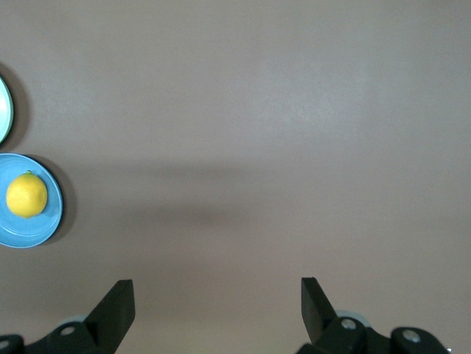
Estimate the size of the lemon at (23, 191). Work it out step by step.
Actual size ≈ 7.8 cm
Opposite edges: (16, 178), (36, 214)
Size in the image = √((36 - 16)² + (214 - 178)²) = 41 px
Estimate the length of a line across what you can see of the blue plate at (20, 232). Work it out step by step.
Actual size ≈ 18.2 cm
Opposite edges: (31, 158), (31, 246)
Size in the image = 246 - 158 = 88 px
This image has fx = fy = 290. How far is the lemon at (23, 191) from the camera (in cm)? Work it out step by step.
Distance = focal length · actual size / size in the image = 290 · 7.8 / 41 = 55.2 cm
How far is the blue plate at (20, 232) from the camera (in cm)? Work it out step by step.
Distance = focal length · actual size / size in the image = 290 · 18.2 / 88 = 60.0 cm
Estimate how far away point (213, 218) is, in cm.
57.7
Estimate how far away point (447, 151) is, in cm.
52.7
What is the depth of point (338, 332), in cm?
10.0
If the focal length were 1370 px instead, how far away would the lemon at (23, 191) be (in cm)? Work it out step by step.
Distance = focal length · actual size / size in the image = 1370 · 7.8 / 41 = 260.6 cm
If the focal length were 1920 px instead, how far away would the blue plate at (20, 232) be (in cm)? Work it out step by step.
Distance = focal length · actual size / size in the image = 1920 · 18.2 / 88 = 397.1 cm
